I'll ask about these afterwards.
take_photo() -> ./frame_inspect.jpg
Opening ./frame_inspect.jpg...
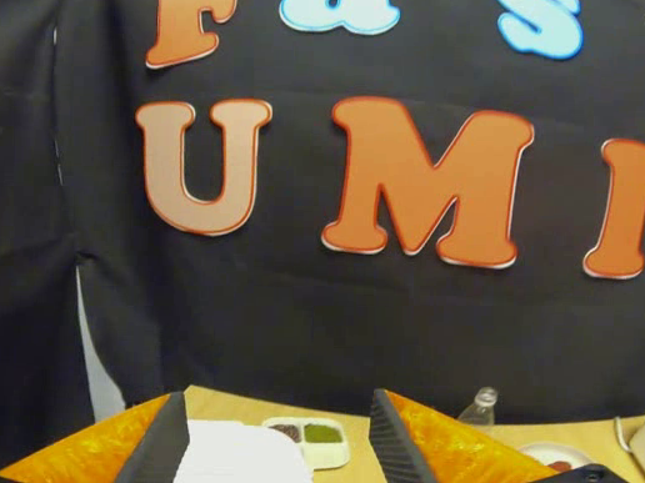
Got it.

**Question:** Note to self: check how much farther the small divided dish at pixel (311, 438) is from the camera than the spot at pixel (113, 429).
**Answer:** About 56 centimeters further away.

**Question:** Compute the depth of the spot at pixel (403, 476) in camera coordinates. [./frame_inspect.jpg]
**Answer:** That's 10 centimeters.

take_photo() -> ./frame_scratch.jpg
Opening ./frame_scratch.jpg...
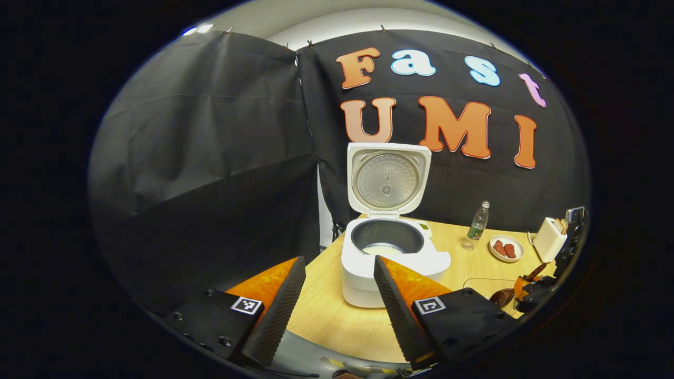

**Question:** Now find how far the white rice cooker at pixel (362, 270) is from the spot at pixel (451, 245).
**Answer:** About 51 centimeters apart.

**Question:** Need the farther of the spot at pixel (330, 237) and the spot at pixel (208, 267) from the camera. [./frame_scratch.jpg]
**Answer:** Looks like the spot at pixel (330, 237).

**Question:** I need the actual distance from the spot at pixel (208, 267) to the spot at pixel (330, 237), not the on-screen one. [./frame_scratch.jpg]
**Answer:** About 107 centimeters.

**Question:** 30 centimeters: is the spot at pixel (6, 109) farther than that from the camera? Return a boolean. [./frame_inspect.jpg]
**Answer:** true

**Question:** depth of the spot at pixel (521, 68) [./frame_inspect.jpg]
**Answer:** About 58 centimeters.

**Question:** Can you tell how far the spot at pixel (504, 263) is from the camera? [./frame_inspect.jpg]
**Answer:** 66 centimeters or so.

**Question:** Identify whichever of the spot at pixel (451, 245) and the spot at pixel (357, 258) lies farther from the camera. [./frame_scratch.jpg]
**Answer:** The spot at pixel (451, 245) lies farther out.

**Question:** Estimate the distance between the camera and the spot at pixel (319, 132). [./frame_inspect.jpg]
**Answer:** Looks like 70 centimeters.

